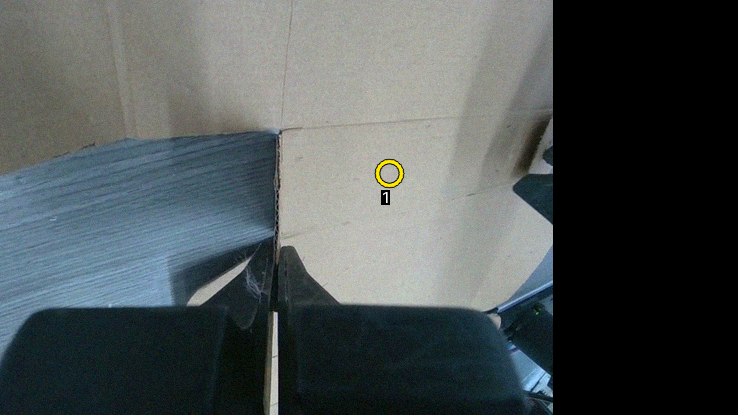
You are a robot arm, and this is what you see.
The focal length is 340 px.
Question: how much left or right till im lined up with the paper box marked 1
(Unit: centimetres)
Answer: 6.7 cm right.

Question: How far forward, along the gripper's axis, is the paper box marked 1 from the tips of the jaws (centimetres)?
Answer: 6.0 cm.

